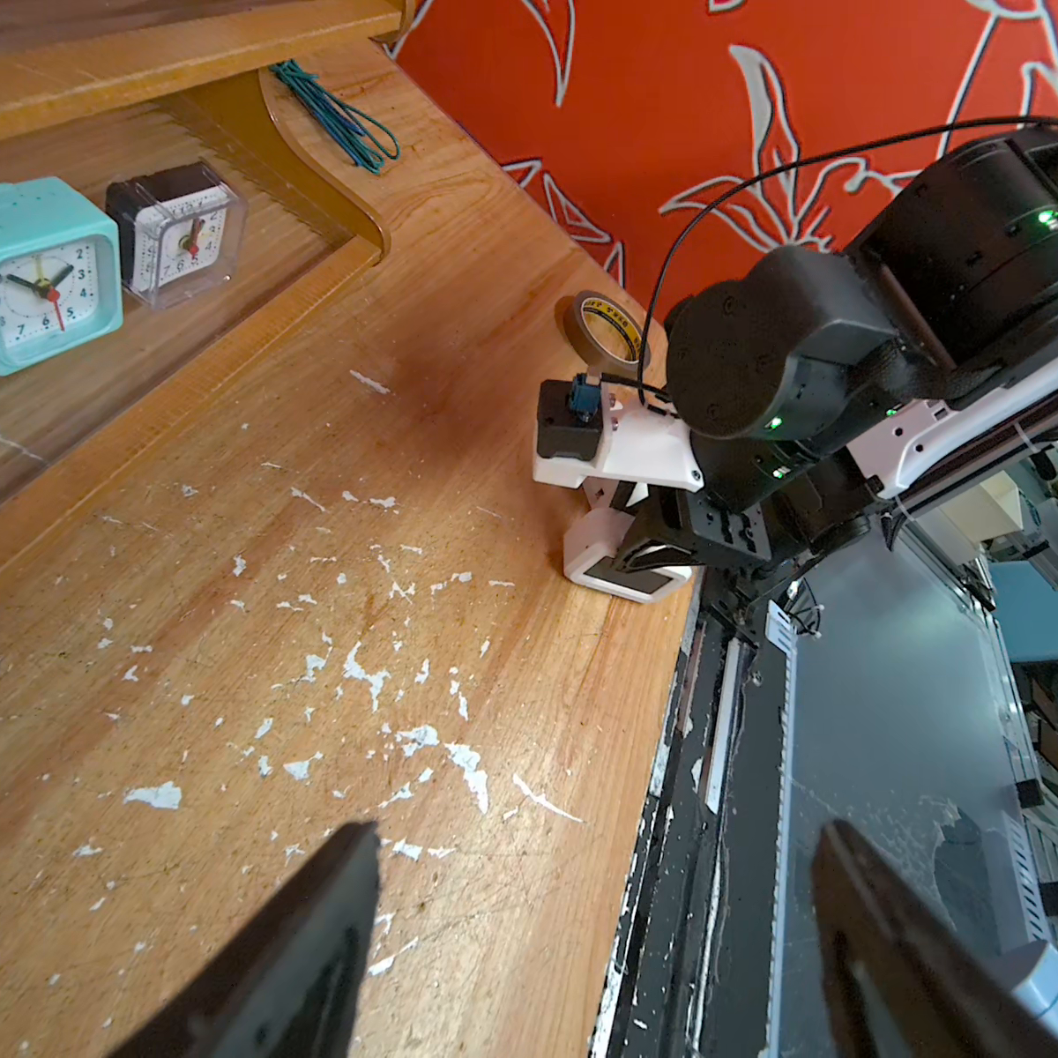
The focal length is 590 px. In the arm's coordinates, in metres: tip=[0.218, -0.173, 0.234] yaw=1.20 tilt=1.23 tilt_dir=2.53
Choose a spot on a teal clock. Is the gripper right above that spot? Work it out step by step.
Teal clock: at (18, 244)
Spot straight below the gripper: (272, 957)
Error right in the image ~ -0.177 m
Error up in the image ~ 0.202 m
Image right, in the arm's axes = (cos(yaw), sin(yaw)) = (cos(1.20), sin(1.20)) = (0.362, 0.932)
Image up, in the arm's axes = (-sin(yaw), cos(yaw)) = (-0.932, 0.362)
Move = error right * image right + error up * image up = -0.177 * (0.362, 0.932) + 0.202 * (-0.932, 0.362) = (-0.252, -0.092) m
New position = tip + move = (0.218, -0.173) + (-0.252, -0.092) = (-0.034, -0.265) m
Distance to move = sqrt((-0.252)**2 + (-0.092)**2) = 0.268 m
Lined up (within 0.02 m)? 0.268 >= 0.02, so no
